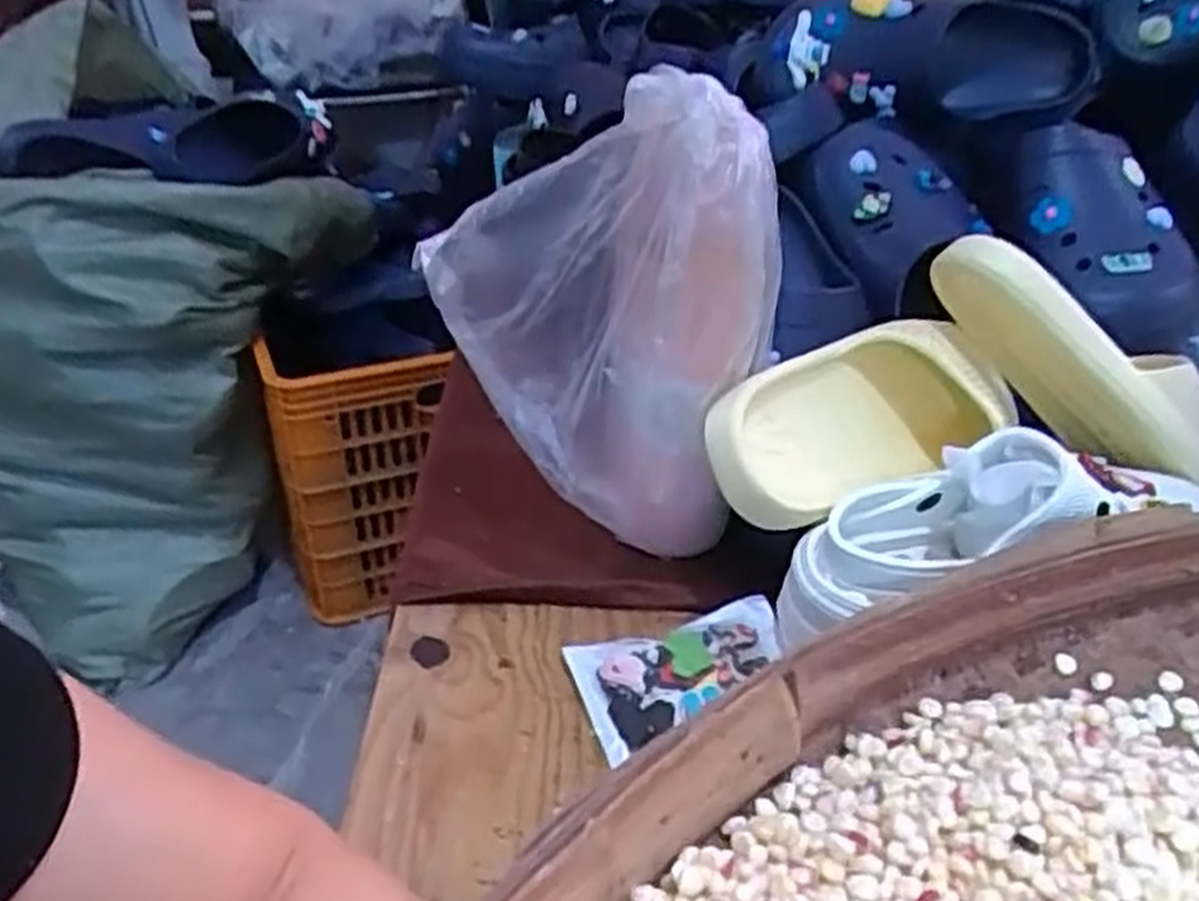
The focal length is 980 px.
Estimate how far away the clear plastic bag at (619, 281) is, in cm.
53.1
